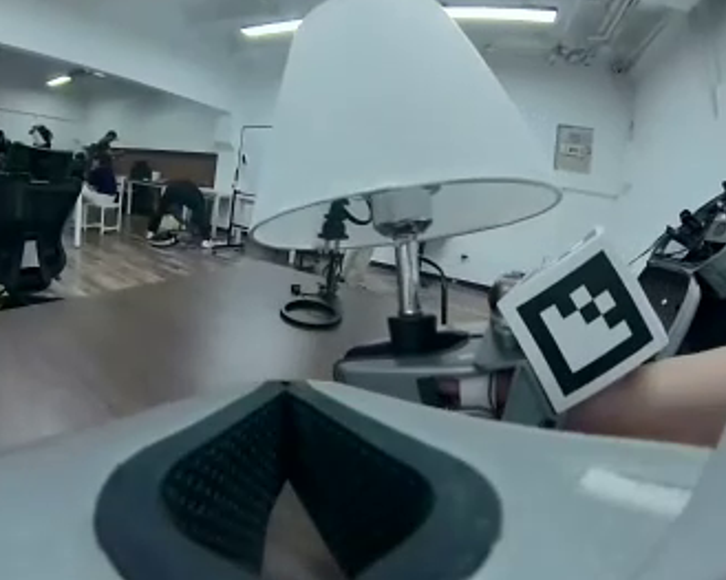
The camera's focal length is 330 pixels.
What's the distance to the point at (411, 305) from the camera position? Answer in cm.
Its depth is about 24.5 centimeters.
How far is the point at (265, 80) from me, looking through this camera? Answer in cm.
The point at (265, 80) sits about 407.9 centimeters away.
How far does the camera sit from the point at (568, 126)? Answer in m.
It's 3.391 meters away.
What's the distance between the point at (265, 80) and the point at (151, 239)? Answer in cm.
Roughly 286.7 centimeters in a straight line.
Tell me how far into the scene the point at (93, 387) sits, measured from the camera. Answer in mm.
Estimated at 351 millimeters.
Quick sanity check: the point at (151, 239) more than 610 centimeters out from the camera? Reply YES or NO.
NO
